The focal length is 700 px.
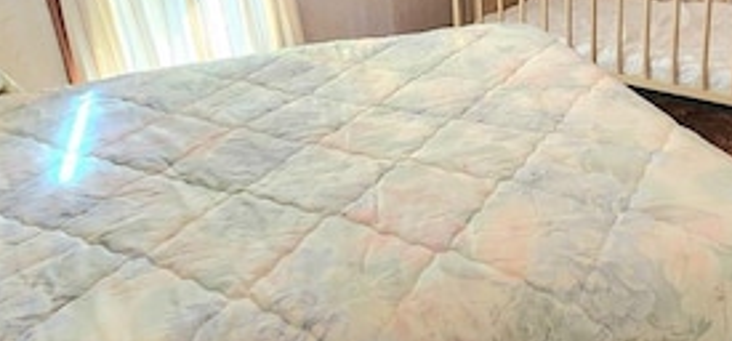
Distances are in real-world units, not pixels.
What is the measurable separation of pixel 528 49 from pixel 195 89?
0.84 metres

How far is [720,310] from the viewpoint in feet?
3.27

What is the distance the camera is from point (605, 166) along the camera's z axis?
120cm

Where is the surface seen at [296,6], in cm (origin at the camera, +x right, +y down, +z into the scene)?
(-26, -64, 274)

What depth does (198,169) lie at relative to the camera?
1405mm

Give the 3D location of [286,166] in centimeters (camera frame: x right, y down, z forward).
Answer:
(-14, -1, 137)

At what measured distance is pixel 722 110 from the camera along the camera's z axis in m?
2.88

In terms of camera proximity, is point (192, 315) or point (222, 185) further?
point (222, 185)

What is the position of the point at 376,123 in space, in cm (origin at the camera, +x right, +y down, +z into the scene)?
(3, -10, 150)

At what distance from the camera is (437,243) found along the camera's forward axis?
1.06m

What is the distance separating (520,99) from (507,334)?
27.0 inches

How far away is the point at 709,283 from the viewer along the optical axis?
0.99 m

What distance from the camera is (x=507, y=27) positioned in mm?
1912

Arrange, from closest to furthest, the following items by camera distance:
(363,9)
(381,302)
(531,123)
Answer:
(381,302), (531,123), (363,9)

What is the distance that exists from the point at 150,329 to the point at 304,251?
22 centimetres

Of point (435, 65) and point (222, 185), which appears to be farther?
point (435, 65)

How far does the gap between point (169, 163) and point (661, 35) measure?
1896mm

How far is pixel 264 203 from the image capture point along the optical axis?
4.08ft

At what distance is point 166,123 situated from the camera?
1.62 metres

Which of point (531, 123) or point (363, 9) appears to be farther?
point (363, 9)

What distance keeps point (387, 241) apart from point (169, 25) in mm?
1656

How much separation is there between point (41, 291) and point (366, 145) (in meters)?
0.59

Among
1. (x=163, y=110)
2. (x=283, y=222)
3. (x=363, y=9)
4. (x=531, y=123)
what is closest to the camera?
(x=283, y=222)
